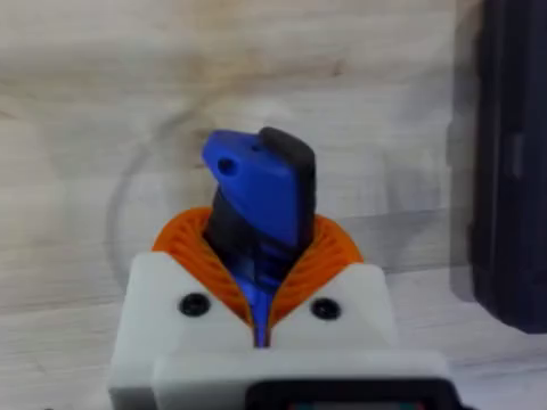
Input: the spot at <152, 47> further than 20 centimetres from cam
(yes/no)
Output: Yes
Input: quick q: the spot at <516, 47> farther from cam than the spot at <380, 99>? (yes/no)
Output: No
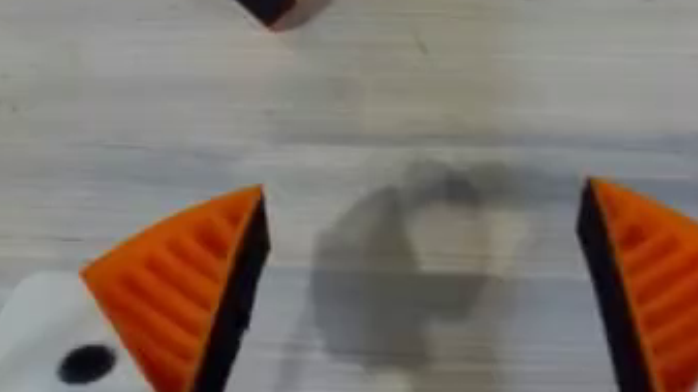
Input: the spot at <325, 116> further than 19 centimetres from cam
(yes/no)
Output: Yes
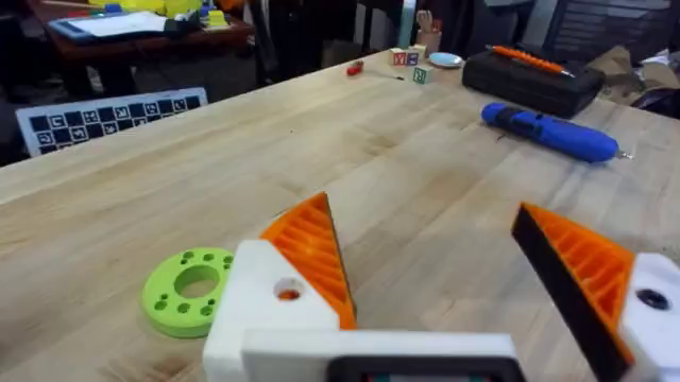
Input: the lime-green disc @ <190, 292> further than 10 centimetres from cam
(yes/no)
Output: Yes
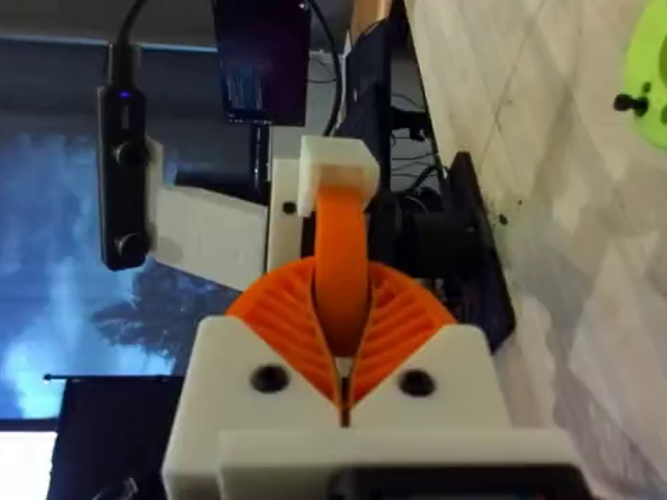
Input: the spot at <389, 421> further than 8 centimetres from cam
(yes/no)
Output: Yes
